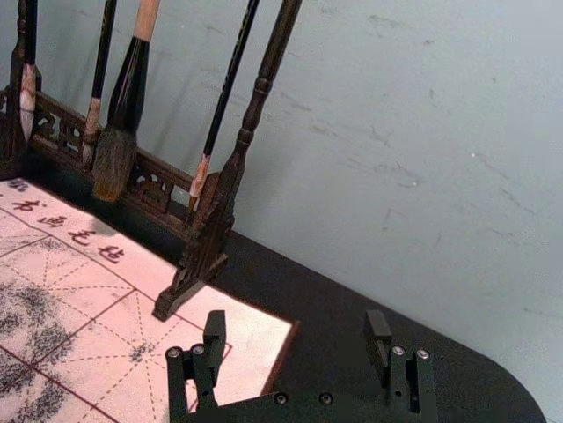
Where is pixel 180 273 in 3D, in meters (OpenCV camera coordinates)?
(-0.082, 0.052, 0.289)

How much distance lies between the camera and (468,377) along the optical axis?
14.14 inches

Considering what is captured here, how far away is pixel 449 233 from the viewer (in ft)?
1.250

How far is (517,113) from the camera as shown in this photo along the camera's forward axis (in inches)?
12.98

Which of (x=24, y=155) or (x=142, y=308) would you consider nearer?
(x=142, y=308)

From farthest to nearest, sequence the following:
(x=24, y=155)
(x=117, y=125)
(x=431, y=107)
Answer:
(x=24, y=155)
(x=431, y=107)
(x=117, y=125)

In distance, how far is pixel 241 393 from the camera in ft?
0.851

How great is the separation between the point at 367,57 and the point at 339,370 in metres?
0.305

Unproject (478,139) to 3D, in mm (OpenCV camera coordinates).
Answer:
(201, -72, 345)

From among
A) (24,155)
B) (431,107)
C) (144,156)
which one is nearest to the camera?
(144,156)

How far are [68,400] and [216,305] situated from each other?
0.139 metres

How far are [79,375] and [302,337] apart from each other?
0.185 metres

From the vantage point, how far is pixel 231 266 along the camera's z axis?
0.388 meters

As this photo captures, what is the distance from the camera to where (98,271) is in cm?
31.1

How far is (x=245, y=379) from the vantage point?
0.271 m

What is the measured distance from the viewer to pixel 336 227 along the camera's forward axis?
16.29 inches

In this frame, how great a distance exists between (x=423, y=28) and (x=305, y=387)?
345 mm

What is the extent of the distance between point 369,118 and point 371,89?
2.9cm

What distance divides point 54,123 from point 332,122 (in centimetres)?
32.0

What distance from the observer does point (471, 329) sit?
0.406 m

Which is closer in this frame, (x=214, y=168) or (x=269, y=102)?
(x=269, y=102)

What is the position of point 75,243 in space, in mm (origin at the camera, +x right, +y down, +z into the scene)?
(-196, 31, 330)

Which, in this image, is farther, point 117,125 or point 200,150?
point 200,150
